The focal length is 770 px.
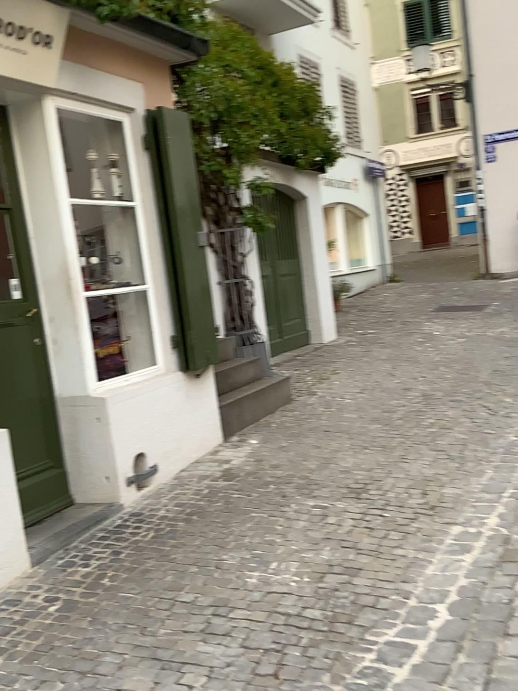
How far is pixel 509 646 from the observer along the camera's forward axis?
253 cm

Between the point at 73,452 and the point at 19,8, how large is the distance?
7.63ft

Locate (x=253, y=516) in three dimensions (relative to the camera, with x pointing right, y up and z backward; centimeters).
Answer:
(-3, -91, -405)

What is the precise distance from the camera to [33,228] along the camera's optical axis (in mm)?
4299

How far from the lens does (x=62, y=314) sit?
4.43m

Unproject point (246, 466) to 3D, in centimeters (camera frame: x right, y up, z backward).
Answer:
(-8, -77, -490)

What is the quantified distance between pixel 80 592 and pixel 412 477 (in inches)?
79.3

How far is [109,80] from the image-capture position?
14.9 feet

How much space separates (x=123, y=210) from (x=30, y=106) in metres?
0.88

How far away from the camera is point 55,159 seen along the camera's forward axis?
14.2ft

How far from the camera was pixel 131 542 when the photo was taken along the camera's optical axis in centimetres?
387

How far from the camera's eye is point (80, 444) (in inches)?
173

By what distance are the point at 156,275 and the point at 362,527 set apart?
214cm

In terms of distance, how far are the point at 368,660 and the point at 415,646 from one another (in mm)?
180

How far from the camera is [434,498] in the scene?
13.3 ft

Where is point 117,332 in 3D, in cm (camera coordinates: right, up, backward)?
(-89, 8, -484)

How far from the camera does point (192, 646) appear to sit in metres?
2.79
